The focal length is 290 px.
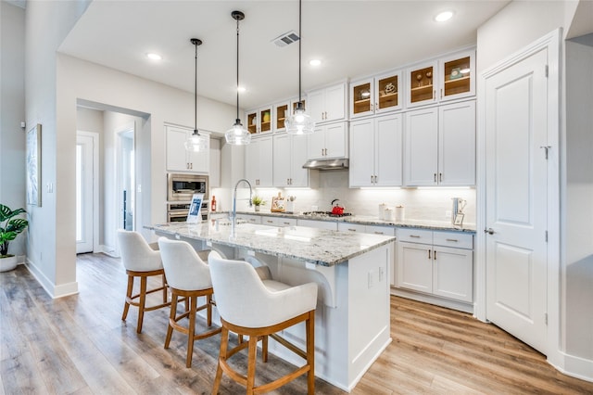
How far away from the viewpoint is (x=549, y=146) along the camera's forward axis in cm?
217

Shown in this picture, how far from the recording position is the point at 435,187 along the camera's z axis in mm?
3623

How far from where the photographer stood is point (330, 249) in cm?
186

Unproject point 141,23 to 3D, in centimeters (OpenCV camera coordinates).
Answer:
(-156, -174, 290)

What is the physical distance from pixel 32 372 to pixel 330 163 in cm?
375

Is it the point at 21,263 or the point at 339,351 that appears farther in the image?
the point at 21,263

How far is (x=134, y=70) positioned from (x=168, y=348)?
3.60 m

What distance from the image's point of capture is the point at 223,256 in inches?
94.9

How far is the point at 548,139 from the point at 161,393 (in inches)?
128

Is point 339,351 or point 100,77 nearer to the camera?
point 339,351

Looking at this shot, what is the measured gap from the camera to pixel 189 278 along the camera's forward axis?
6.86 ft

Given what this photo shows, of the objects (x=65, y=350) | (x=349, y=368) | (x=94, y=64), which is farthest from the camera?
(x=94, y=64)

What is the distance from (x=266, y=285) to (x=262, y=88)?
11.7ft

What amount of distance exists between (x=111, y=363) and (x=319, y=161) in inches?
135

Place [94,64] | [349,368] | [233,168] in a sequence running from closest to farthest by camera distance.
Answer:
1. [349,368]
2. [94,64]
3. [233,168]

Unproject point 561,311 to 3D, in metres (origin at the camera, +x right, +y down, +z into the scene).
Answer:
(1.92, 0.82, 2.08)

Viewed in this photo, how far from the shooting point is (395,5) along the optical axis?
2557 mm

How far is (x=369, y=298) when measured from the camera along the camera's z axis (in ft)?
6.94

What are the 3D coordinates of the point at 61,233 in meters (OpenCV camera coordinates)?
(-2.88, 0.44, 3.54)

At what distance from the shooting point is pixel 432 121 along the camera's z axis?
3.51m

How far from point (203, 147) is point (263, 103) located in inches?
94.8

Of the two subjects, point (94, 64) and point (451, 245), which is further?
point (94, 64)

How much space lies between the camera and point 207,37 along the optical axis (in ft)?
10.2
